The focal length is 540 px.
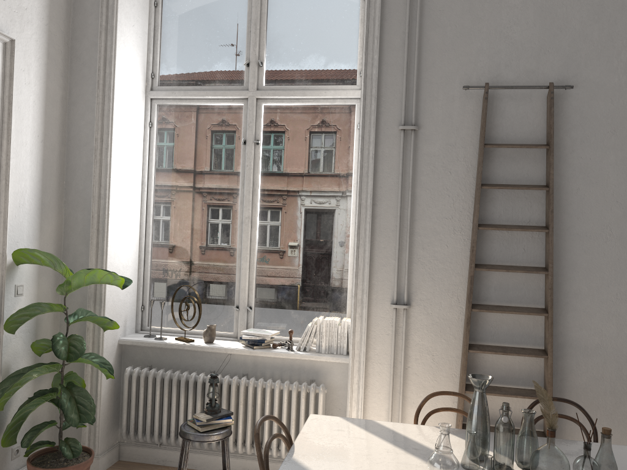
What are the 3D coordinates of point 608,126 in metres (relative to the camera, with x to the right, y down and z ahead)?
(1.82, -0.69, 3.34)

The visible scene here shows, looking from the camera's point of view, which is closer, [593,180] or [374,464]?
[374,464]

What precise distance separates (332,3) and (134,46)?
5.09ft

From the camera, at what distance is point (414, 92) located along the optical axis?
3.51 meters

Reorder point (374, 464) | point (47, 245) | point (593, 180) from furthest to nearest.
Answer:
point (47, 245) > point (593, 180) > point (374, 464)

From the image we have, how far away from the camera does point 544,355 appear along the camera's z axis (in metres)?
3.30

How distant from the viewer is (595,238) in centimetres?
336

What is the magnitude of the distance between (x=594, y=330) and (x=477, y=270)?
807 millimetres

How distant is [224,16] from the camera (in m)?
4.31

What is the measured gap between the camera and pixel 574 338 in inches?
133

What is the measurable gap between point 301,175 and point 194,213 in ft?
3.02

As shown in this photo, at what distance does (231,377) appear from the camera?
4.04 m

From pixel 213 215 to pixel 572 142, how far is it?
8.60 feet

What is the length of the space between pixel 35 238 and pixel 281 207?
5.72ft

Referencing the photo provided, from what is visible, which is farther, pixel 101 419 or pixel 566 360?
pixel 101 419

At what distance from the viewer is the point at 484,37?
347cm

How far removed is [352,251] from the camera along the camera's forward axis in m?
4.11

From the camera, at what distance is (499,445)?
93.5 inches

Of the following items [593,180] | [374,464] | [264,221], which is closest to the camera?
[374,464]

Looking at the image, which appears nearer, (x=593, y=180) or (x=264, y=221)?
(x=593, y=180)

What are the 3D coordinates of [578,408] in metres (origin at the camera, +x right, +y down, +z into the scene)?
(1.50, 0.95, 3.07)

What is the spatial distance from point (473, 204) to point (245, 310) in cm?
189

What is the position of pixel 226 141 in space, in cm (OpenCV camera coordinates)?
(-69, -78, 430)
